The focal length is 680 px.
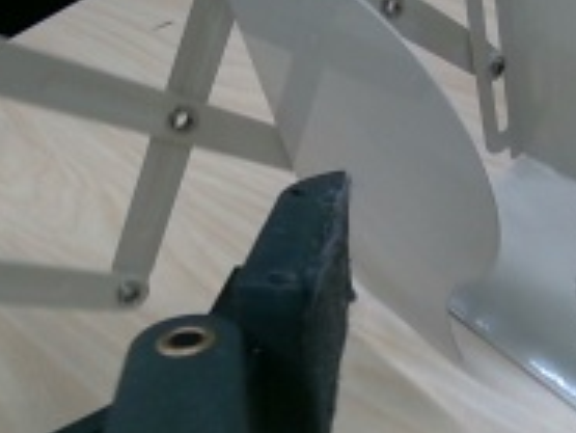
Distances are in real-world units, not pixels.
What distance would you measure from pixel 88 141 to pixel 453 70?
0.694ft

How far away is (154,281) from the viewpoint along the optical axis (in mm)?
314

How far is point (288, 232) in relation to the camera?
85mm

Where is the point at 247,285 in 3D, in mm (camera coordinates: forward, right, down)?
(74, -4, 7)

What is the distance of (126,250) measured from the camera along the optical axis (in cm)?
22.2

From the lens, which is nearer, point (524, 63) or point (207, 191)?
point (524, 63)

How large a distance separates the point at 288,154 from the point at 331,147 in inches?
1.12

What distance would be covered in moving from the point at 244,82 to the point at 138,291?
21.1cm

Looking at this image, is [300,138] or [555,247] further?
[555,247]

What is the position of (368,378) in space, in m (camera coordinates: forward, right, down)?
(0.246, 0.030, 0.059)

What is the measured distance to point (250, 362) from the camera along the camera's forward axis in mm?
73

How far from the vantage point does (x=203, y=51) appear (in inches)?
7.97

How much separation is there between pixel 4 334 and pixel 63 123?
0.16 meters

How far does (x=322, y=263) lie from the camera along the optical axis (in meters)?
0.08

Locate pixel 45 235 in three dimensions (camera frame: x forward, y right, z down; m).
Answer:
(0.359, -0.117, 0.009)

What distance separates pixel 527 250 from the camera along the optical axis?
264 millimetres

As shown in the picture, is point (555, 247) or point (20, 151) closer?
point (555, 247)

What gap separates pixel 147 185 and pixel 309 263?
0.14 m

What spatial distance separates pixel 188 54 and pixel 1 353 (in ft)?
0.57

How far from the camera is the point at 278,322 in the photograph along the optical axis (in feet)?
0.24

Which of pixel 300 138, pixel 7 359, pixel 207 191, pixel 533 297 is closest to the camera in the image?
pixel 300 138

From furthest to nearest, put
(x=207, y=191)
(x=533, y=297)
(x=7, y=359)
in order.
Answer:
1. (x=207, y=191)
2. (x=7, y=359)
3. (x=533, y=297)

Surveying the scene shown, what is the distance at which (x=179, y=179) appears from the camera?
0.708 feet
